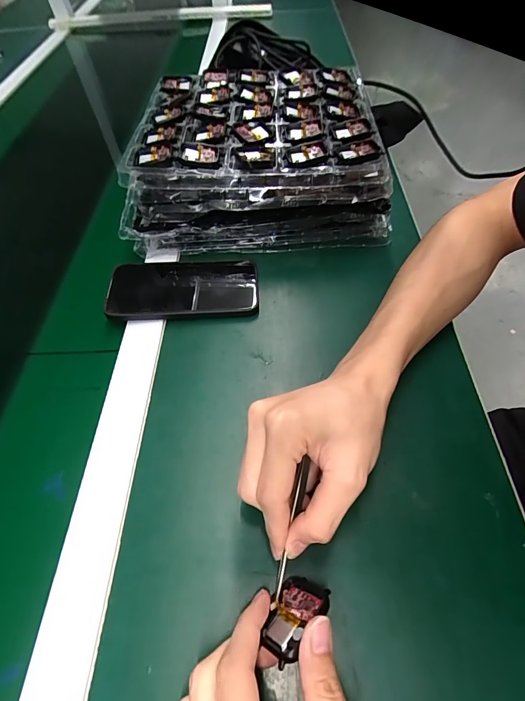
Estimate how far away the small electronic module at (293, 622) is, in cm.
21.8
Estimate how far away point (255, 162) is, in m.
0.41
